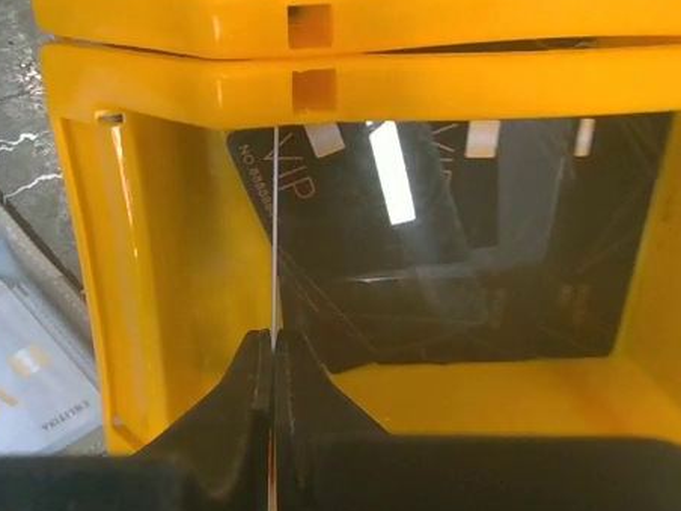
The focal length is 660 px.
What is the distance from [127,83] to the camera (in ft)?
0.394

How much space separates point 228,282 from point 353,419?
116 millimetres

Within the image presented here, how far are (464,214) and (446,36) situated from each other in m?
0.097

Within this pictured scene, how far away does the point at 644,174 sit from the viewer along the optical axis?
201mm

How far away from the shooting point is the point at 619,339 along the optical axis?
0.731ft

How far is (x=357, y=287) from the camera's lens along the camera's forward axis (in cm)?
20.3

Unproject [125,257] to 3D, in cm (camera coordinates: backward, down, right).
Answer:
(-15.0, 0.0, -5.1)

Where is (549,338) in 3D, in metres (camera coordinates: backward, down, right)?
(-0.220, 0.027, 0.068)

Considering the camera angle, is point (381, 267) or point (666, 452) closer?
point (666, 452)

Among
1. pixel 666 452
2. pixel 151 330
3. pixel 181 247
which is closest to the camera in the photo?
pixel 666 452

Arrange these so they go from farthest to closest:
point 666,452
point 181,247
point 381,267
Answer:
point 381,267 > point 181,247 > point 666,452

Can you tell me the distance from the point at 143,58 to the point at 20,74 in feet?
0.250

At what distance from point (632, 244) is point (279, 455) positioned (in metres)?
0.165

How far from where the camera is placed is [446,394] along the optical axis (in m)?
0.206

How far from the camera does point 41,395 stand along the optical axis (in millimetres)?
196

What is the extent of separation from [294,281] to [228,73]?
104 millimetres

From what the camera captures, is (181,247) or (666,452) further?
(181,247)

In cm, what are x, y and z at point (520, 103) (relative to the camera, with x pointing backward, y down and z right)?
(-11.1, -2.5, 2.9)

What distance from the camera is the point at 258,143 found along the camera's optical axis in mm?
181

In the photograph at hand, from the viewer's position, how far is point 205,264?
195mm

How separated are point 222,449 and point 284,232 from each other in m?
0.119

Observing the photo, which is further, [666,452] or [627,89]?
[627,89]

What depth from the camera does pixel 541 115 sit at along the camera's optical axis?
0.112m
